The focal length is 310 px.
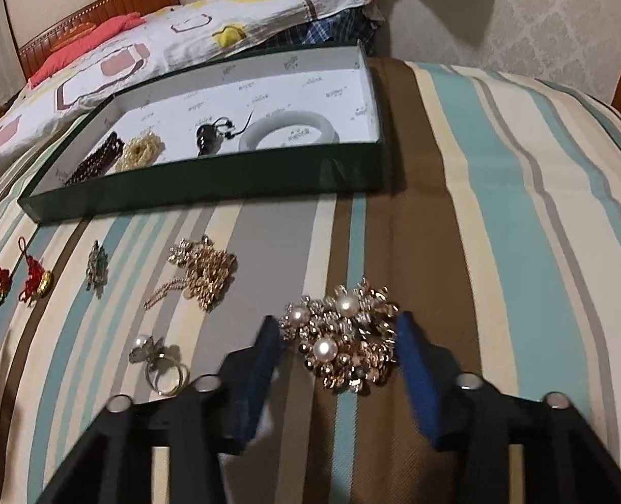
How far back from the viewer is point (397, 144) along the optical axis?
0.197m

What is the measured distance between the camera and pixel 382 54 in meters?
0.830

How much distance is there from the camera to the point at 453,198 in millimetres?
160

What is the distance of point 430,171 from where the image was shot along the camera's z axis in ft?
0.576

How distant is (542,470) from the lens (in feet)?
0.137

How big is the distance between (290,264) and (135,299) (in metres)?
0.089

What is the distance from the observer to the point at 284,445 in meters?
0.099

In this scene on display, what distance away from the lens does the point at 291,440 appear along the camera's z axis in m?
0.100

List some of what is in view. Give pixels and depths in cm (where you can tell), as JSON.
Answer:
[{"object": "cream bead bracelet", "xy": [142, 150]}, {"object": "green tray", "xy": [203, 183], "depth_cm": 17.5}, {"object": "dark pendant", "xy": [208, 138], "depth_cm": 22.2}, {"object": "white bangle", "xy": [290, 132]}, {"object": "crystal brooch", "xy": [97, 272], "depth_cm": 16.2}, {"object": "pearl ring", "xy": [160, 364]}]

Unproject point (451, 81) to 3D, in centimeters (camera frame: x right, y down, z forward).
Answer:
(13.5, -16.7, 24.8)

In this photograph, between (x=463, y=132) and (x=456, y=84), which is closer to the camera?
(x=463, y=132)

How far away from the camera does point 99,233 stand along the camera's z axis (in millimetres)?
190

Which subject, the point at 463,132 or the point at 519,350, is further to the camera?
the point at 463,132

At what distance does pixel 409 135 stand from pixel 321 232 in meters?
0.105

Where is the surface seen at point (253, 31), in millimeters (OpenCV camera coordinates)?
(-148, -528, 604)

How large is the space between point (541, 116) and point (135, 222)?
1.148 feet

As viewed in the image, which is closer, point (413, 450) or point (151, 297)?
point (413, 450)

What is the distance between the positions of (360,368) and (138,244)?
0.495ft
